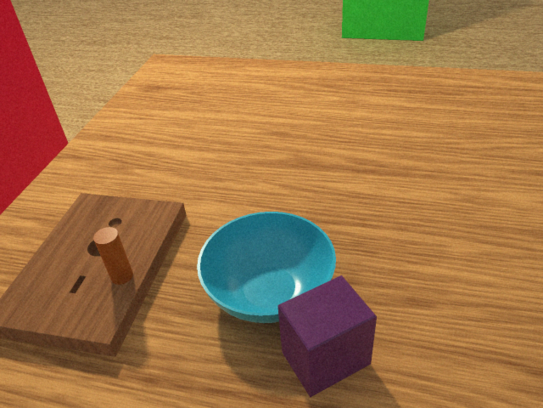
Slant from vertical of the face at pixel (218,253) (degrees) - 28 deg
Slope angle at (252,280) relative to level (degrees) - 0 deg
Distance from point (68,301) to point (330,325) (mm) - 292 mm
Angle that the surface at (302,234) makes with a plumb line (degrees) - 24 deg
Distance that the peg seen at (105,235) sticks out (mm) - 64 mm
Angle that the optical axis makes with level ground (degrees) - 41 deg
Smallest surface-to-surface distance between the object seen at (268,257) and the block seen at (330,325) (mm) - 5 mm
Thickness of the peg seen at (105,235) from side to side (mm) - 25 mm
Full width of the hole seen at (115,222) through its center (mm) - 17 mm
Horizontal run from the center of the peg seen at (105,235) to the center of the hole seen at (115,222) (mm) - 94 mm
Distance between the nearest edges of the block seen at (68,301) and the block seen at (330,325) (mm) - 167 mm
